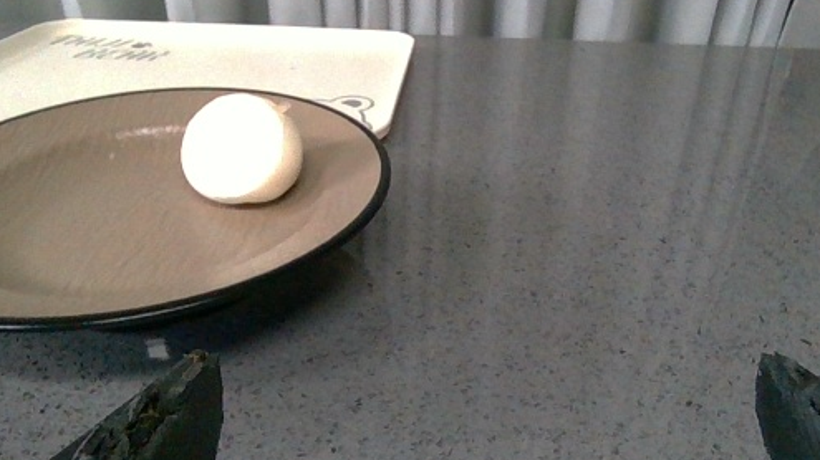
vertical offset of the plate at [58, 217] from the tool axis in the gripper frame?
Down by 8.5 cm.

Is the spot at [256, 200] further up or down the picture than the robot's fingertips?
Up.

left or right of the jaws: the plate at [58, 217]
Left.

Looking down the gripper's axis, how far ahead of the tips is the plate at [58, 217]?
19.9 cm.

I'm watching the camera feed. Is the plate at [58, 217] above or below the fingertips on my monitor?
Above.

